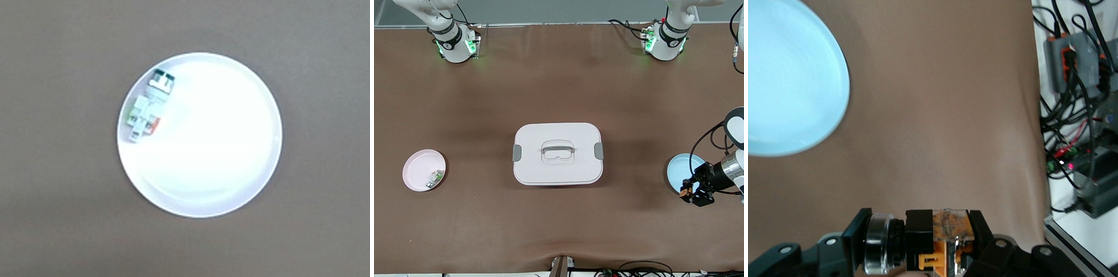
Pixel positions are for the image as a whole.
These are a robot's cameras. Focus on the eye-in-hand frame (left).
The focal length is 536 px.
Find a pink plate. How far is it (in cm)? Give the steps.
Location: (210, 148)
Opposite edges: (116, 135), (282, 135)
Apparent size = 282 − 116 = 166 px
Real size ≈ 18.6 cm
Depth = focal length × real size ÷ apparent size = 536 × 18.6 ÷ 166 = 60.1 cm
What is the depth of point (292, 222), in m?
0.63
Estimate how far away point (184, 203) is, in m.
0.62
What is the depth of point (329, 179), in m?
0.62
